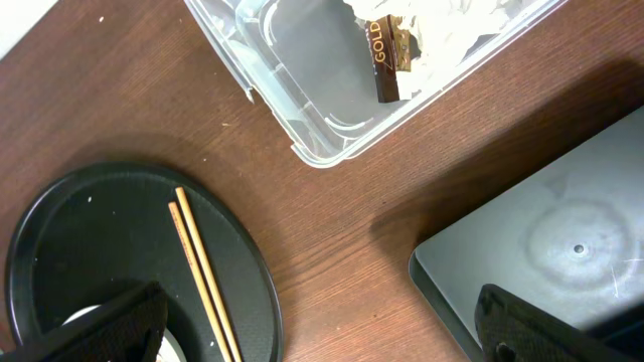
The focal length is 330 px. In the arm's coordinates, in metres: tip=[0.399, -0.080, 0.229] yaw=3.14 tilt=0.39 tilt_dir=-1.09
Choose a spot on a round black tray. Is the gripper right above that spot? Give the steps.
Round black tray: at (97, 244)
Where the gripper would land: (365, 196)
Gap right in the picture ≈ -0.320 m
Gap up in the picture ≈ -0.069 m
Picture right, in the arm's axes = (cos(yaw), sin(yaw)) = (cos(3.14), sin(3.14)) = (-1.000, 0.002)
Picture up, in the arm's axes = (-sin(yaw), cos(yaw)) = (-0.002, -1.000)
Move = gap right * picture right + gap up * picture up = -0.320 * (-1.000, 0.002) + (-0.069) * (-0.002, -1.000) = (0.320, 0.068) m
Target = tip + move = (0.399, -0.080) + (0.320, 0.068) = (0.719, -0.012) m
Distance to move = sqrt(0.320^2 + 0.068^2) = 0.327 m
Lined up (within 0.02 m)? 0.327 >= 0.02, so no
